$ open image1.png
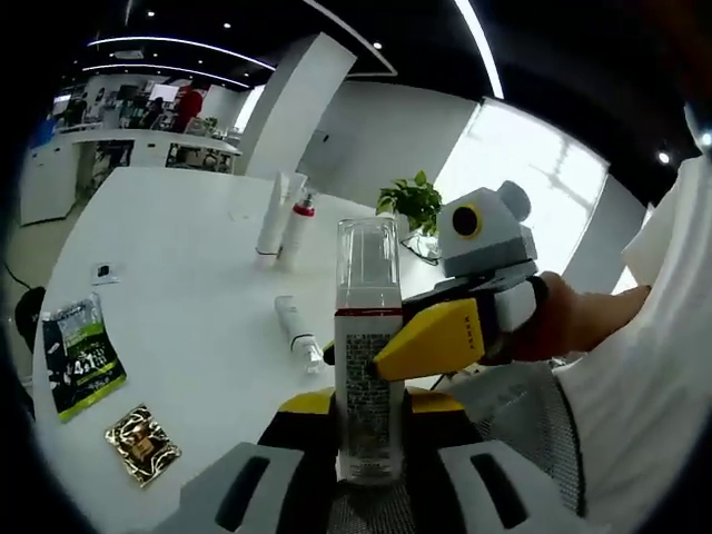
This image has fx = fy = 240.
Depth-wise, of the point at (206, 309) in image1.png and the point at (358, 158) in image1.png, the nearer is the point at (206, 309) in image1.png.
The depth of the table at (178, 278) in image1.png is 1 ft.
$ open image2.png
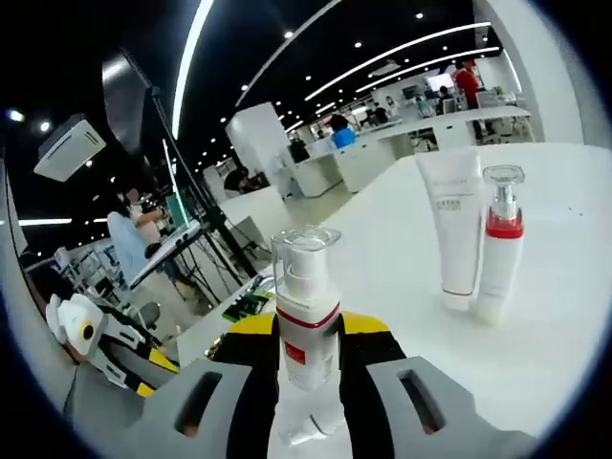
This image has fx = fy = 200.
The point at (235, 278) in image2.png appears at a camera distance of 5 ft.
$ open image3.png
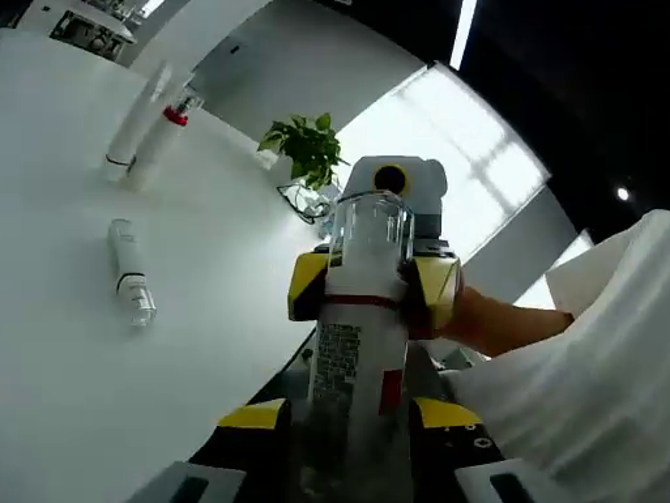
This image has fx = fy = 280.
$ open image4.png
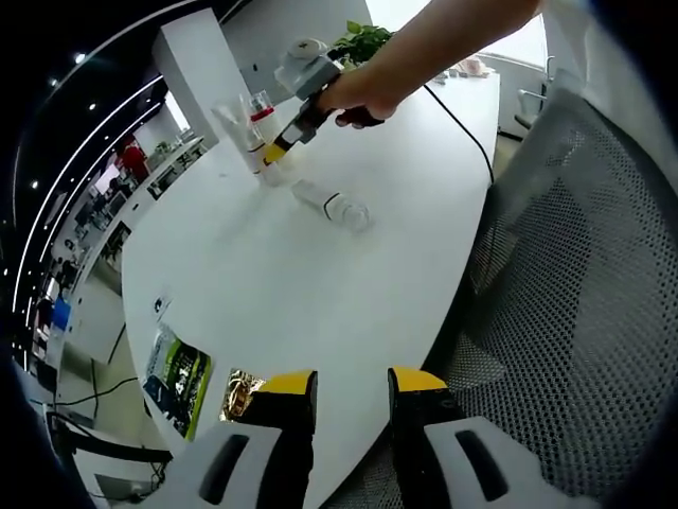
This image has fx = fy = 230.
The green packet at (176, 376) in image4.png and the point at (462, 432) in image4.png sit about 1 ft from each other.
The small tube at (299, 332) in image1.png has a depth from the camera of 1 ft.
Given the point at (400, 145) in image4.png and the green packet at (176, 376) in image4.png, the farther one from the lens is the point at (400, 145) in image4.png.
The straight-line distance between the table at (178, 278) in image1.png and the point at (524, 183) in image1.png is 9 ft.
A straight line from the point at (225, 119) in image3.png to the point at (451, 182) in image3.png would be 8 ft long.
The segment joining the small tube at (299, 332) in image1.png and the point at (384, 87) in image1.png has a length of 12 ft.
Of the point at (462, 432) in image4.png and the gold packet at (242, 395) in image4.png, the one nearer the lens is the point at (462, 432) in image4.png.
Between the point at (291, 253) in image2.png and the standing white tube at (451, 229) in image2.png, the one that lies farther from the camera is the standing white tube at (451, 229) in image2.png.
